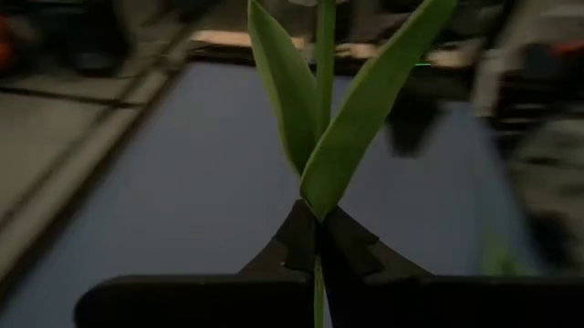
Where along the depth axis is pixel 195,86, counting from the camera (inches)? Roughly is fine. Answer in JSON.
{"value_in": 29}

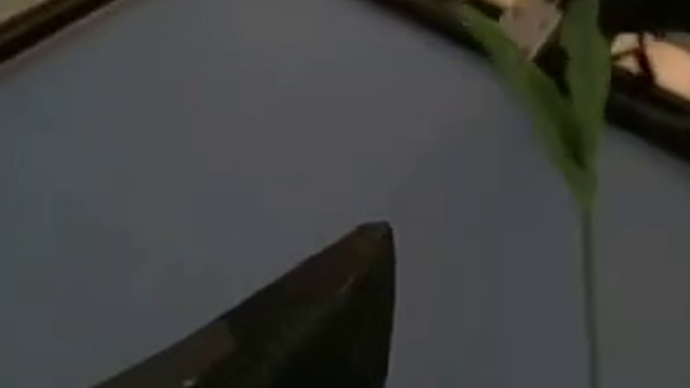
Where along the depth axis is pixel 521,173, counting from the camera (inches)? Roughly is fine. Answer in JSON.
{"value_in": 25}

